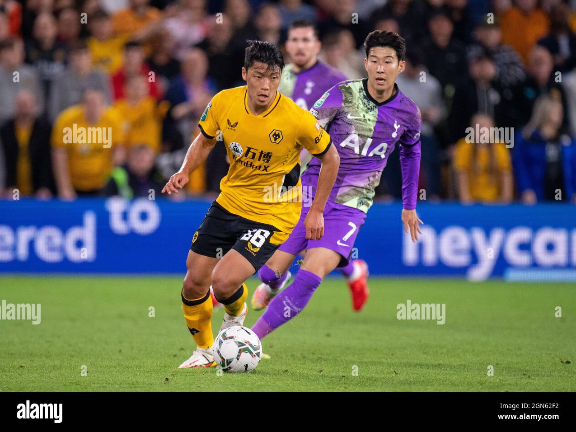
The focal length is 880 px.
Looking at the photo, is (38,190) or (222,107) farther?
(38,190)

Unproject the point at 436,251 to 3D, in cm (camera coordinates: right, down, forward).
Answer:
(224, 53, 1331)

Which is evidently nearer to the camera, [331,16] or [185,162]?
[185,162]

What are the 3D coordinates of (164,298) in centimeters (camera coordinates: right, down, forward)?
(-158, 105, 1126)

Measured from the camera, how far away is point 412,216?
778 centimetres

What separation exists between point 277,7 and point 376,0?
1.83 meters

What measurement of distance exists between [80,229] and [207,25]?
413 cm

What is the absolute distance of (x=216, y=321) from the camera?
31.7 ft

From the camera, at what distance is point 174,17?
1487 centimetres

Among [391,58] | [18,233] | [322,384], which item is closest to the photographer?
[322,384]

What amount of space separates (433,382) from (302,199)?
182cm

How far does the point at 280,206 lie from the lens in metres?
6.93

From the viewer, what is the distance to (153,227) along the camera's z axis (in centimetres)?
1319

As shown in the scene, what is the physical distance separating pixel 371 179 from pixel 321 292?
4.87m

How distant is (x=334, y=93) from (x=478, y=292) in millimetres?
5631

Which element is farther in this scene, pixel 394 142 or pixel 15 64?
pixel 15 64

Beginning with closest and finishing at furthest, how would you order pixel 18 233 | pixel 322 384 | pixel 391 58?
pixel 322 384 < pixel 391 58 < pixel 18 233

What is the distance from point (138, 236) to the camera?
13.2 meters

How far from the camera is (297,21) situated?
915 cm

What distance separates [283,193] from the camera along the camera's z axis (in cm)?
698

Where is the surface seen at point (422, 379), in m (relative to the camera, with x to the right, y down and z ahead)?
(0.97, 1.18, 6.38)

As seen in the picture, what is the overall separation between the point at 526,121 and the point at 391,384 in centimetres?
912

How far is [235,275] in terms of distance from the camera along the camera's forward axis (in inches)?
259
